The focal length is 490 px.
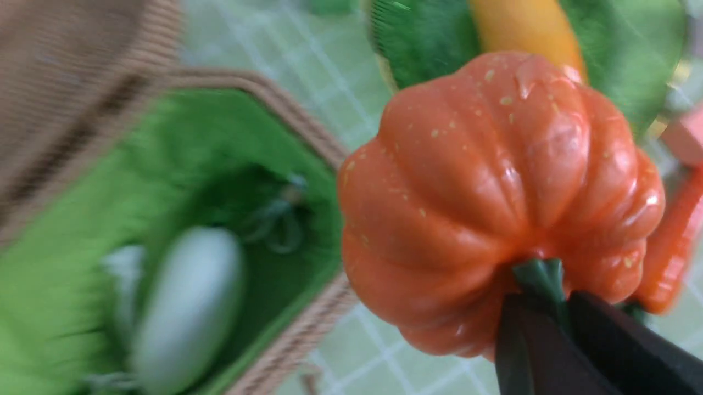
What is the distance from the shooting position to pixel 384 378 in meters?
0.39

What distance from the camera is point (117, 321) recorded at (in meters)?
0.35

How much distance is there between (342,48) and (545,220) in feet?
1.23

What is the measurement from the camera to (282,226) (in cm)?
36.1

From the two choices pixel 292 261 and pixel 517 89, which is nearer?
pixel 517 89

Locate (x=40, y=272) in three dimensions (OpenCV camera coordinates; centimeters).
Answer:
(-19.0, 4.2, 30.3)

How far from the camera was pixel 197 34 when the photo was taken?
44.6 centimetres

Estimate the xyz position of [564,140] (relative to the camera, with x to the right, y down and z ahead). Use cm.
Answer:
(3.9, -1.2, 9.3)

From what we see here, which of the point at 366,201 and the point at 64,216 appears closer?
the point at 366,201

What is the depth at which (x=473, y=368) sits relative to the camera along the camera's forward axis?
0.39 metres

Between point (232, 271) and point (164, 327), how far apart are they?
2.13 inches

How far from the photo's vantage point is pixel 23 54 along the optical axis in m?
0.39

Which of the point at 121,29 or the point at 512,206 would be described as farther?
the point at 121,29

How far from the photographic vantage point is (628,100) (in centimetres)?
42.3

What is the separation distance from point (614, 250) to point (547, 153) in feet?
0.10

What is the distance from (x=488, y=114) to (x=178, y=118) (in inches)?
9.64

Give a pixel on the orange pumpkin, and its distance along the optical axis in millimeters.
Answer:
(494, 192), 94 millimeters

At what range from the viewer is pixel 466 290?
10.3 centimetres
